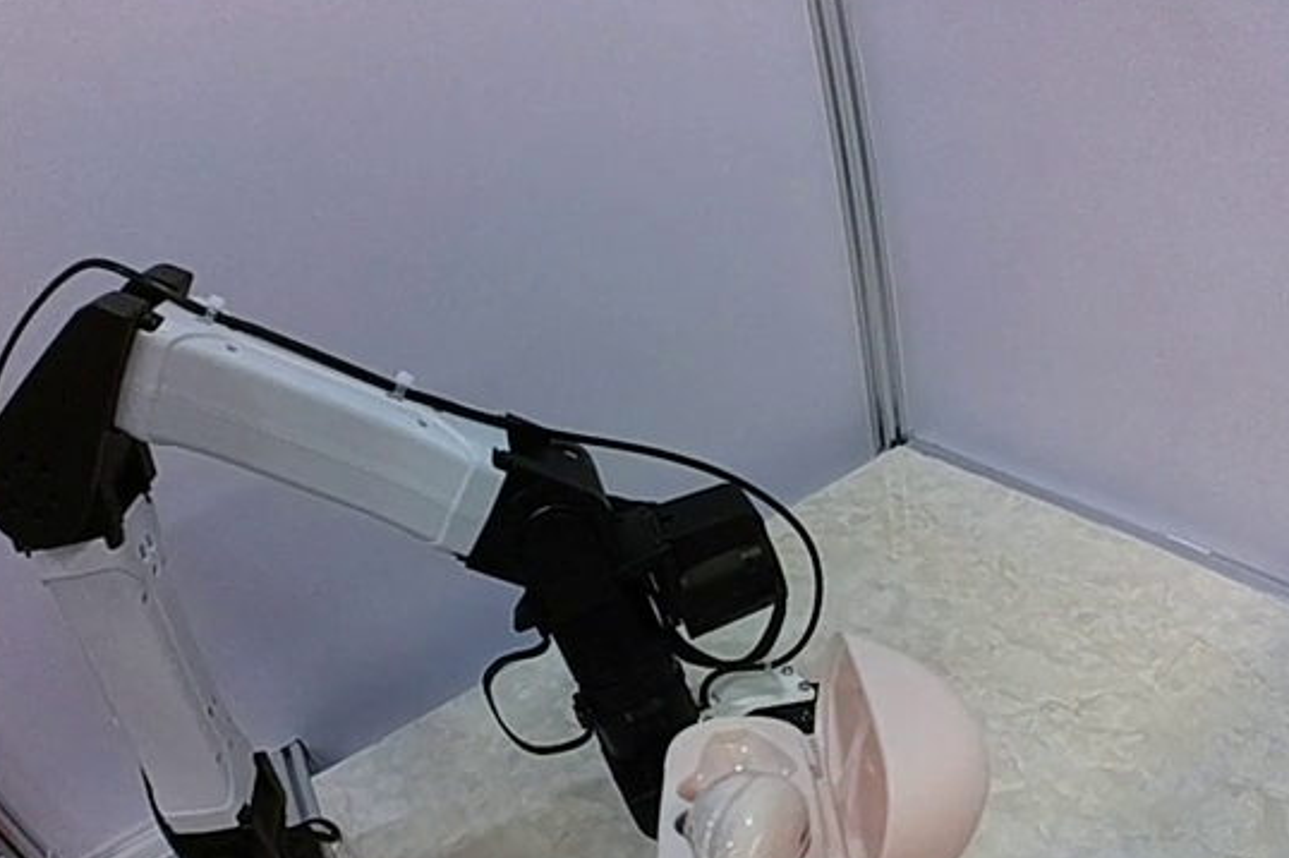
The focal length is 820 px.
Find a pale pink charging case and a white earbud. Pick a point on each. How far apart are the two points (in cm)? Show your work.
Pale pink charging case: at (890, 772), depth ≈ 7.9 cm
White earbud: at (746, 832), depth ≈ 8.2 cm
Difference in the image plane ≈ 1.6 cm
Depth difference = 8.2 - 7.9 = 0.3 cm
Distance = sqrt(difference in the image plane^2 + depth difference^2) = sqrt(1.6^2 + 0.3^2) = 1.6 cm
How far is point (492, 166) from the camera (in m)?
0.602
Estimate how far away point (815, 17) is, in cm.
71.7
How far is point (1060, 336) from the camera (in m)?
0.709
